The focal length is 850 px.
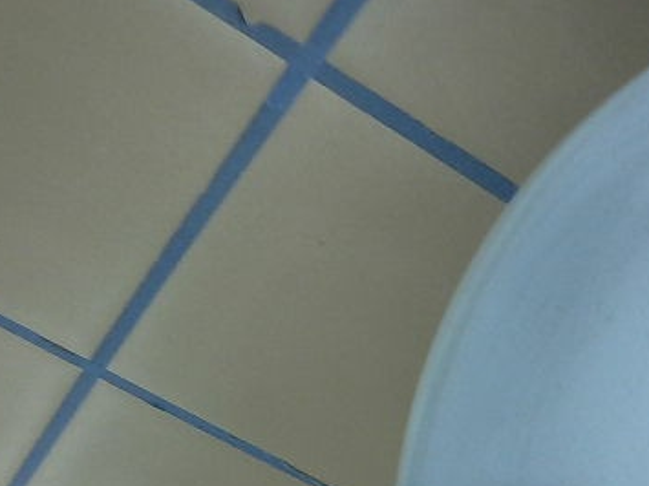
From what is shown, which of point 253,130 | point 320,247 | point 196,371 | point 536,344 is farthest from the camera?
point 196,371

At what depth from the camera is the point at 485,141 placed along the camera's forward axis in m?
0.355

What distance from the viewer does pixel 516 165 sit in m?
0.361

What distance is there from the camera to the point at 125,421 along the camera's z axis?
1.663 feet

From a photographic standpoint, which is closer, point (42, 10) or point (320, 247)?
point (42, 10)

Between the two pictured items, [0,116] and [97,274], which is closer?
[0,116]

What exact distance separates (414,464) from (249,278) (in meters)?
0.257

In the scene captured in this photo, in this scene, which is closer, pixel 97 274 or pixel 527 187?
pixel 527 187

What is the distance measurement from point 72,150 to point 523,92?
0.200 meters

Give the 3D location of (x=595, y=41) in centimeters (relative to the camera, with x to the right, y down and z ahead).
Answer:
(10.2, -7.6, 31.9)

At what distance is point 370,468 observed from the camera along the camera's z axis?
51.0cm

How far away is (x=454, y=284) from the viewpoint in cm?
40.5

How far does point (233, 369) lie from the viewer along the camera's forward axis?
46.8cm

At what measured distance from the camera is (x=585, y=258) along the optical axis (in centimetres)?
19.1

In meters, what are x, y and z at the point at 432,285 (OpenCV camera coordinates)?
(0.052, 0.021, 0.406)

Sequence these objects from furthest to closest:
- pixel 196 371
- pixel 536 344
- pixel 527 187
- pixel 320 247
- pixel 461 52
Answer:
pixel 196 371
pixel 320 247
pixel 461 52
pixel 536 344
pixel 527 187

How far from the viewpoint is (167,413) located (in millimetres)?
496

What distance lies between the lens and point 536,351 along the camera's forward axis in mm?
194

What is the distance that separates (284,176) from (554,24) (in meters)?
0.132

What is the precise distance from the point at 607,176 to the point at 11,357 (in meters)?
0.393

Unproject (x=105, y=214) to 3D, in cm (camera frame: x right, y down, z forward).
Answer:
(-10.5, -1.4, 40.8)

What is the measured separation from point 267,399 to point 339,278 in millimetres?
104

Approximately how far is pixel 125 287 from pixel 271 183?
0.108 m
